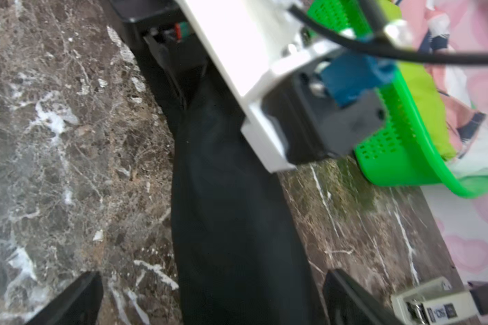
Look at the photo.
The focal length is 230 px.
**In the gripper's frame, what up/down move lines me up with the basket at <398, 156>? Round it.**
2 inches down

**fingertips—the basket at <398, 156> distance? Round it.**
approx. 12 inches

